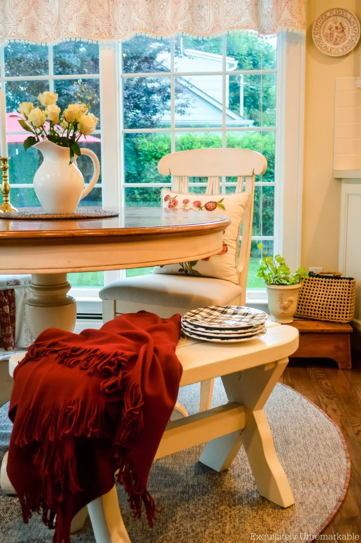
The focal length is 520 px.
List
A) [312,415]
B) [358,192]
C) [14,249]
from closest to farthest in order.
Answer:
[14,249]
[312,415]
[358,192]

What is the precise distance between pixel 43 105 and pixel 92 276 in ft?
6.36

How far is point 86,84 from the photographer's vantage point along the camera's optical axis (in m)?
3.21

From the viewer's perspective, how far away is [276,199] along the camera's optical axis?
3.26 metres

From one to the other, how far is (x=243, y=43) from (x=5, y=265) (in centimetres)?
249

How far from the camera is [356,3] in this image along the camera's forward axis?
2.99 m

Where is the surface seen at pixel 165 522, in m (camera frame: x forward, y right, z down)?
(1.46, -0.04, 0.70)

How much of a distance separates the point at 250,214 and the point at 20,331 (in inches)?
60.4

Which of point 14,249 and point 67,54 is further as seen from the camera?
point 67,54

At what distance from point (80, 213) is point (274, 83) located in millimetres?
1909

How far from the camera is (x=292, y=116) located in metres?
3.09

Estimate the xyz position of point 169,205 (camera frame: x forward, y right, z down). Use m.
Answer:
(2.38, -0.05, -0.30)

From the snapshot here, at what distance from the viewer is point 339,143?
308 cm

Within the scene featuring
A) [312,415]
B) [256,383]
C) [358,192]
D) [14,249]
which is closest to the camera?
[14,249]

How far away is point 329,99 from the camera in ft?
10.1

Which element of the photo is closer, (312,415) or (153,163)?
(312,415)

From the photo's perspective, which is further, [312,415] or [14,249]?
[312,415]

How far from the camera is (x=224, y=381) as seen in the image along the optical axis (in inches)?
63.9

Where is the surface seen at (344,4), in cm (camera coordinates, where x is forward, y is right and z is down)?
(300, 94, -153)

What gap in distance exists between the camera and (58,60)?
10.8 feet

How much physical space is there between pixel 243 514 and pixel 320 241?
6.64 ft

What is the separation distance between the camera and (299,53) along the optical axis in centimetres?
303

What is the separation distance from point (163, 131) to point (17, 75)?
1007 millimetres
